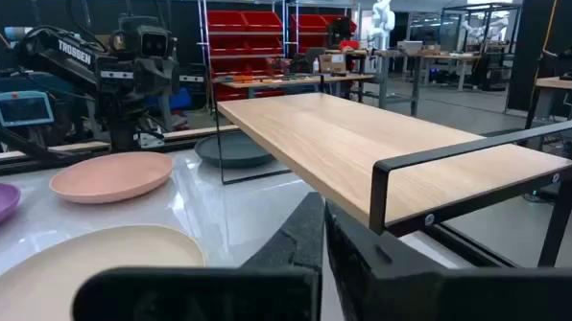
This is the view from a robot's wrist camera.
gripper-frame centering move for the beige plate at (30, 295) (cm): left 26.0 / down 18.0
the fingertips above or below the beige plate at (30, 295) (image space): above
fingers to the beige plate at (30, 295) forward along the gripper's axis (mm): 132
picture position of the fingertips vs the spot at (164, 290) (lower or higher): higher
